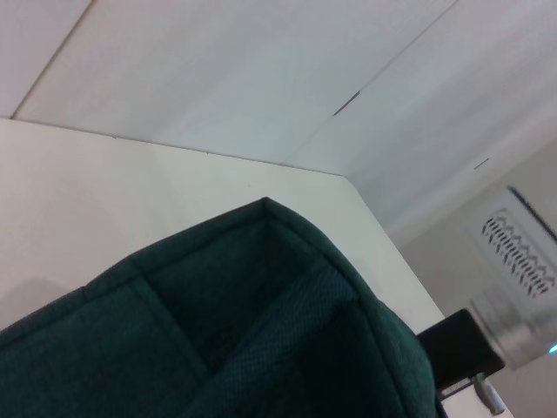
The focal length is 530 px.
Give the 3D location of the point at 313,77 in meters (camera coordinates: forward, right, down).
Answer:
(0.578, 0.044, -0.145)

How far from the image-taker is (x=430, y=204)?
1451 millimetres

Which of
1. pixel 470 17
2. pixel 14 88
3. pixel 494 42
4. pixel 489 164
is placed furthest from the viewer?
pixel 489 164

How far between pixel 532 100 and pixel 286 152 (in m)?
0.648

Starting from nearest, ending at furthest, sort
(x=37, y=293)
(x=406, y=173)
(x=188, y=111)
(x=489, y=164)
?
1. (x=37, y=293)
2. (x=188, y=111)
3. (x=406, y=173)
4. (x=489, y=164)

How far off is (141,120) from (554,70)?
32.81 inches

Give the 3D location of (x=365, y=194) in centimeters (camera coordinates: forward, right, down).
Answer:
(106.7, 18.7, -3.4)

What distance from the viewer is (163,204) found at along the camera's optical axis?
491 mm

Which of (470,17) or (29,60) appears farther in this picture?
(470,17)

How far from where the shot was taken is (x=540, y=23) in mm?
770

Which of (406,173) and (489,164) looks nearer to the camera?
(406,173)

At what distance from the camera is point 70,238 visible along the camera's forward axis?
1.262ft

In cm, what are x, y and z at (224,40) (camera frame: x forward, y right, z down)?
(45.4, -4.1, -14.6)

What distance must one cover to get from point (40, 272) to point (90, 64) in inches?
6.32

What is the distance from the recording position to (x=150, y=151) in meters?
0.529

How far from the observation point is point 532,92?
3.413ft

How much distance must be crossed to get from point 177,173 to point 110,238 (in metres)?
0.142

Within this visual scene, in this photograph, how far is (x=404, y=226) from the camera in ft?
5.066

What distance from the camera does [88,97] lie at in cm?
43.4

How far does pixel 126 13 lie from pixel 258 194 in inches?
11.95

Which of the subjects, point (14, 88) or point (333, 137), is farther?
point (333, 137)

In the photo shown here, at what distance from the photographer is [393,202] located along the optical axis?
4.034 ft

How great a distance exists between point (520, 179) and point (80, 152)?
1.507m
